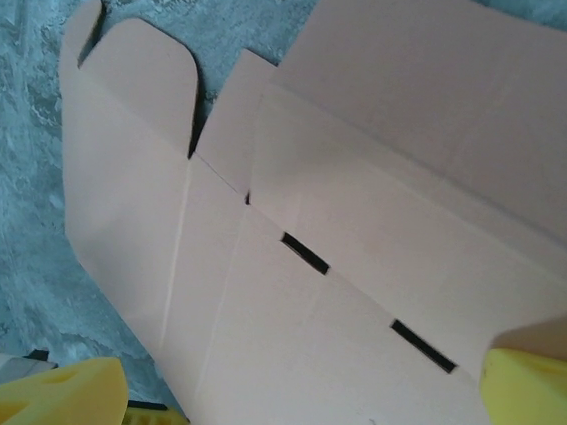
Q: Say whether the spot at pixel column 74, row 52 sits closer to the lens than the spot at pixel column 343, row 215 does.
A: No.
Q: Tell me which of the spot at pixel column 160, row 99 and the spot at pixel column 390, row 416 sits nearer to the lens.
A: The spot at pixel column 390, row 416.
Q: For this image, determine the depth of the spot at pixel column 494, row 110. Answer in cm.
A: 8.8cm.
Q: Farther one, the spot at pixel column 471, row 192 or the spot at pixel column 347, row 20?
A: The spot at pixel column 347, row 20.
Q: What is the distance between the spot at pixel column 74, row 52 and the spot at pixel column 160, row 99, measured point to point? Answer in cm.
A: 9.7cm.
